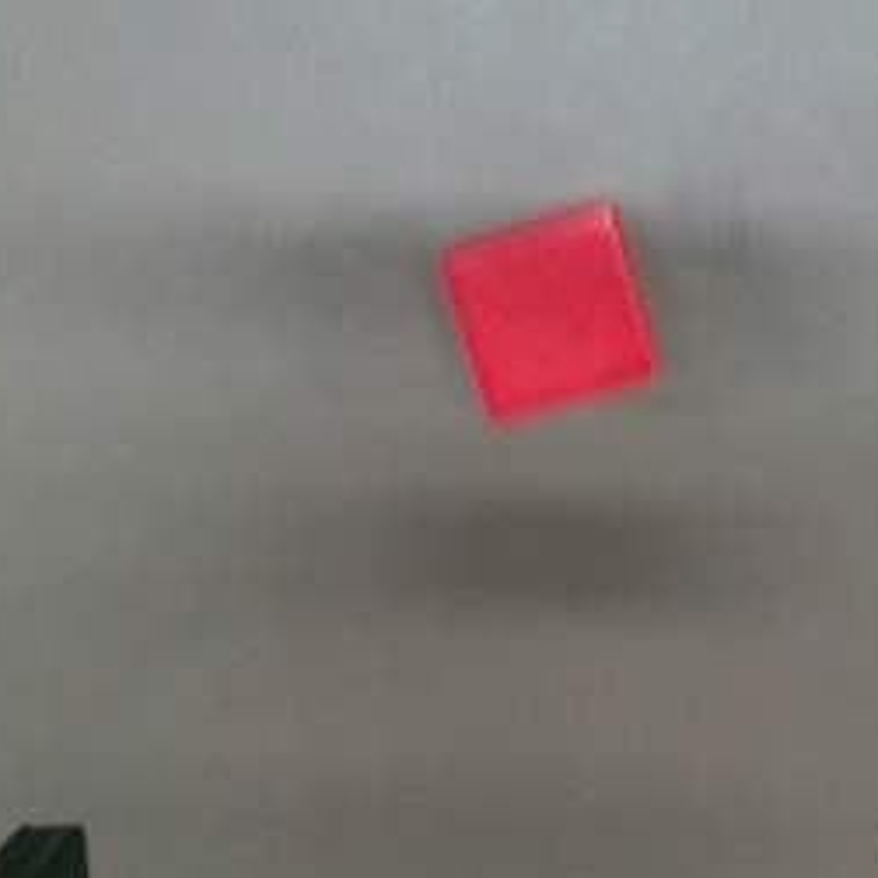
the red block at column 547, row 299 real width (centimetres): 5.1
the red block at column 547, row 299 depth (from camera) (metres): 0.379
